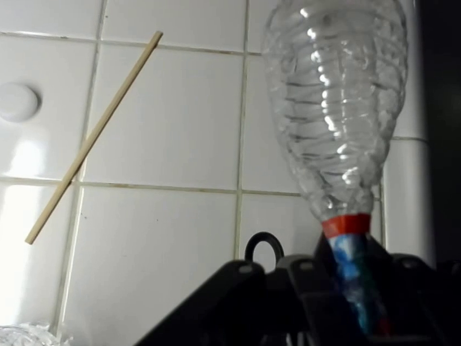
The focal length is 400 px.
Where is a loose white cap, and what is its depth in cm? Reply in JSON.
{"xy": [15, 102], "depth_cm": 29.4}
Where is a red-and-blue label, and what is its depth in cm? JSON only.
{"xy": [350, 252], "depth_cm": 13.3}
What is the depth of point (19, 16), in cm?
31.6
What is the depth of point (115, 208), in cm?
28.3
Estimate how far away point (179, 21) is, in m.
0.325
